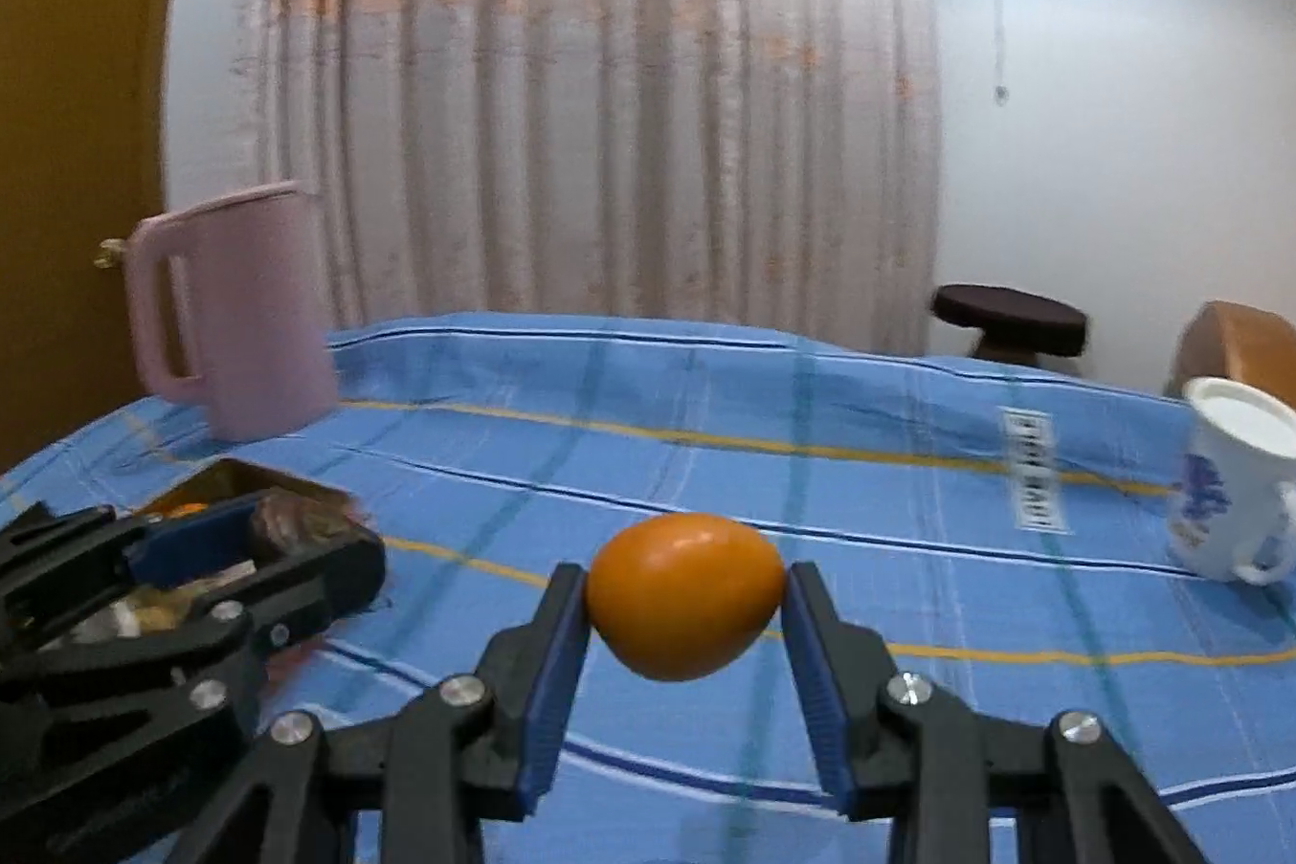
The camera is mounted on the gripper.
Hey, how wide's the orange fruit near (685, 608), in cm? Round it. 4 centimeters
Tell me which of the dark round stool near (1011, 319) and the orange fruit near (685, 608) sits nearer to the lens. The orange fruit
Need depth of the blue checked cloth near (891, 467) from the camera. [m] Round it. 0.35 meters
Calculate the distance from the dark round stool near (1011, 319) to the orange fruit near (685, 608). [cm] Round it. 201 centimeters
